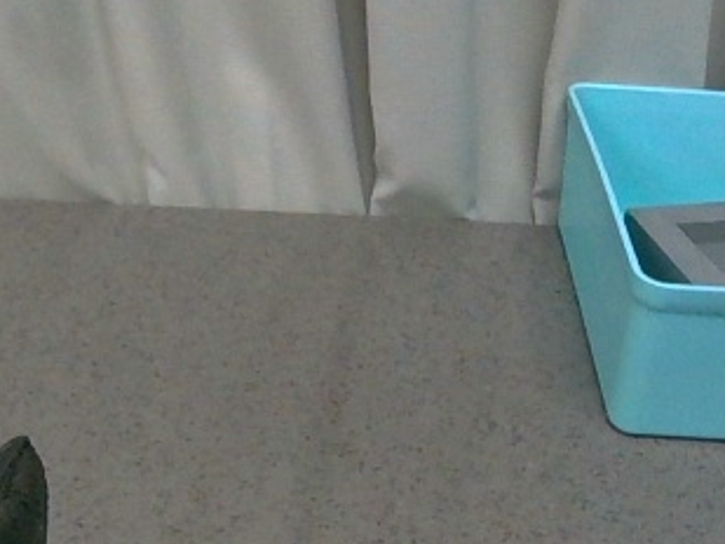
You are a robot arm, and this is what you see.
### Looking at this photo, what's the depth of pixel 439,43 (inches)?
approximately 23.5 inches

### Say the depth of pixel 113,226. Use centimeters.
approximately 66.3 centimeters

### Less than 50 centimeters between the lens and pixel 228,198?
no

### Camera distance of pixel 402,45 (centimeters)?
approximately 59.1 centimeters

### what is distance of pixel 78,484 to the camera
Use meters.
approximately 0.448 meters

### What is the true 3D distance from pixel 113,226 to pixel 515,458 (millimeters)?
approximately 340 millimeters

